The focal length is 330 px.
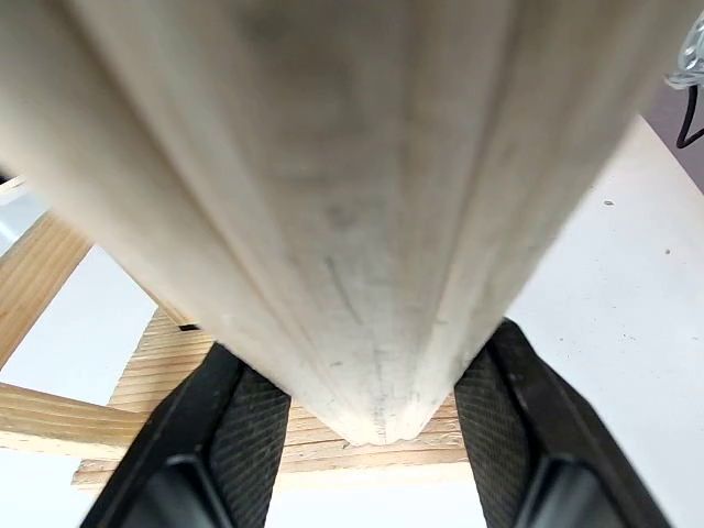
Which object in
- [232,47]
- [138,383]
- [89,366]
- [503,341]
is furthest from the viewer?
[89,366]

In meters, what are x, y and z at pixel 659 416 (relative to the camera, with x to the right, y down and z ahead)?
(0.170, 0.075, 0.190)

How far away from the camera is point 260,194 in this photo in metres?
0.040

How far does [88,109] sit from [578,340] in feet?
0.876

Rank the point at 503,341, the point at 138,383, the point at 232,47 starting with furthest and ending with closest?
the point at 138,383 > the point at 503,341 > the point at 232,47

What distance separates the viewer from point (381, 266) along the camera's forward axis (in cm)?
4.8

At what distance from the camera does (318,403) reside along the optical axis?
0.079 metres

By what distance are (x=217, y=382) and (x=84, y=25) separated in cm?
5.3

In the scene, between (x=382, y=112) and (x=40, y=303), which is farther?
(x=40, y=303)

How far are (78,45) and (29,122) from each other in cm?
1.0

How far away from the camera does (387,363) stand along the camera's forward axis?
65mm

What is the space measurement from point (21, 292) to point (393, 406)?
157 millimetres

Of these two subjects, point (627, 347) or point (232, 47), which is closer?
point (232, 47)

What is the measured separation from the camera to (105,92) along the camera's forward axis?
0.033m

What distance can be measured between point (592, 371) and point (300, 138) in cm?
24.4

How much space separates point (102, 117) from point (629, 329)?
288 millimetres

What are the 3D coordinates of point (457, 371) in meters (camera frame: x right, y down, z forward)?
(0.021, 0.019, 0.074)

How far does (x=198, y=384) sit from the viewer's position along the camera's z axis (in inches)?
2.44

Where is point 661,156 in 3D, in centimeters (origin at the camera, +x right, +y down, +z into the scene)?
(30.7, -13.3, 34.0)

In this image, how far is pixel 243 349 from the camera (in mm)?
61

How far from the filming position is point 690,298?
0.235 meters

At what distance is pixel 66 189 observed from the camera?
0.127 ft

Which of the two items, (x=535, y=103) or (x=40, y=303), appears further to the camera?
(x=40, y=303)
